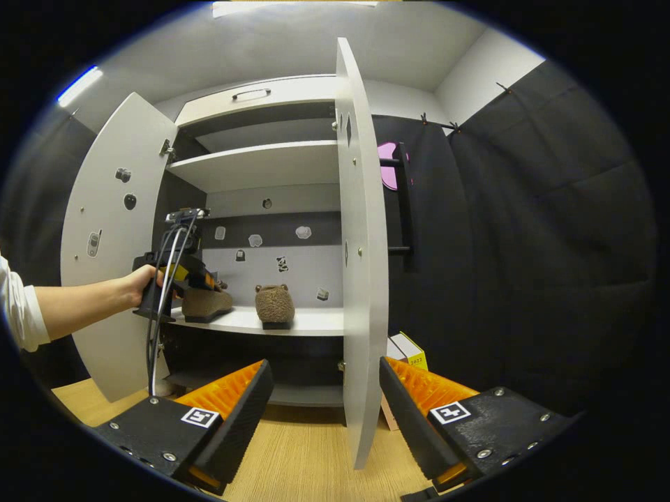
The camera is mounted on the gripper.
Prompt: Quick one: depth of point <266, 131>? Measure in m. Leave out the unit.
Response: 0.591

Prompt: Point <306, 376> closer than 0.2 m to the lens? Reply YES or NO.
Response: NO.

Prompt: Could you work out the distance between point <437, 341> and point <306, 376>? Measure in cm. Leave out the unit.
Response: 54.0

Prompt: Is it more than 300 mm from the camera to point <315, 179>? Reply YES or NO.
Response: YES.

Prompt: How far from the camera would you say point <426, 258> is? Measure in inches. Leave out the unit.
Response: 30.9

